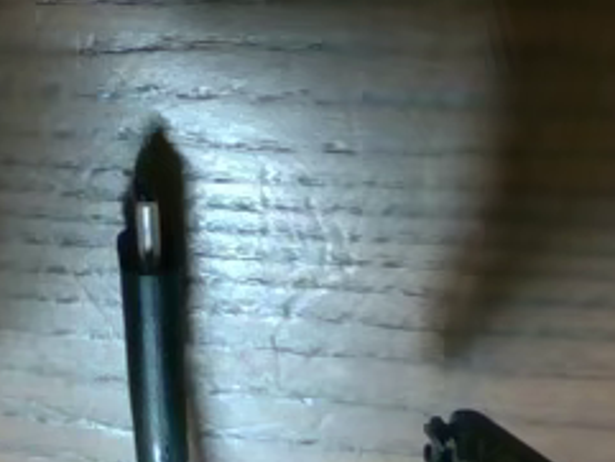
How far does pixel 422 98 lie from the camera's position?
86mm

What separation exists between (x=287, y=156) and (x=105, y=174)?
2.0 centimetres

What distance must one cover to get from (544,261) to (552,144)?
1.5cm

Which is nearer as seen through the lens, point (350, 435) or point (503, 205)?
point (503, 205)

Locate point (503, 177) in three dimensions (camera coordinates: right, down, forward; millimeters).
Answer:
(20, -6, 92)

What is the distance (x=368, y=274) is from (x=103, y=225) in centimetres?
3.1

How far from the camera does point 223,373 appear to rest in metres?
0.11

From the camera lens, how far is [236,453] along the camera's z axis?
0.12m

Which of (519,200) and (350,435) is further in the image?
(350,435)

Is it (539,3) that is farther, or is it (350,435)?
(350,435)

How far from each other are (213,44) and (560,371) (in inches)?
2.36

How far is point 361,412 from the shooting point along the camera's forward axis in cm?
11.3

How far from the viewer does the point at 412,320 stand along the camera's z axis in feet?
0.34

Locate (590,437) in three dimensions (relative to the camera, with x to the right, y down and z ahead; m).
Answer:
(0.036, 0.027, 0.117)

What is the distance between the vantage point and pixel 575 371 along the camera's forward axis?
0.11 m

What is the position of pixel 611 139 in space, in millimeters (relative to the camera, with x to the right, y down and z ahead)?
(30, -9, 90)

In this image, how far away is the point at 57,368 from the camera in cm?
10.7

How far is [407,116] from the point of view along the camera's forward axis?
8.7 cm

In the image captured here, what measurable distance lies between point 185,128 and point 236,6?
15 millimetres

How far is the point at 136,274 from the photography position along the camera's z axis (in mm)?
95
